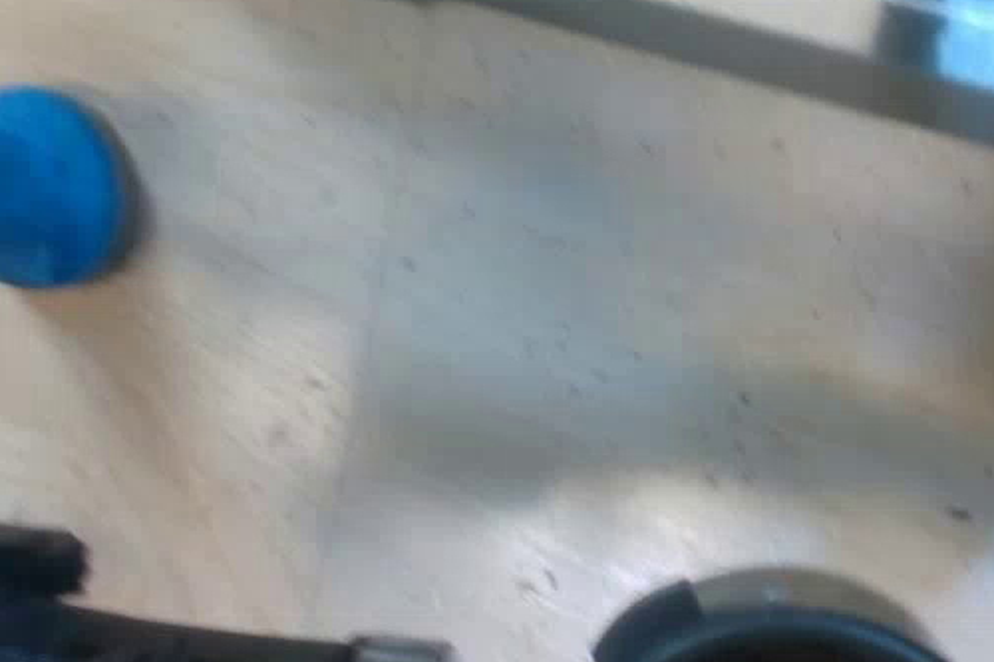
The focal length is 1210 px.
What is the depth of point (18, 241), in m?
0.29
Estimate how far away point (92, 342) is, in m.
0.32
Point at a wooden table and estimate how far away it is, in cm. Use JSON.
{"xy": [635, 334], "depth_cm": 27.8}
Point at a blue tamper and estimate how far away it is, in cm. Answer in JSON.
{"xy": [50, 187], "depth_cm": 29.1}
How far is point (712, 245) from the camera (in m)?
0.27
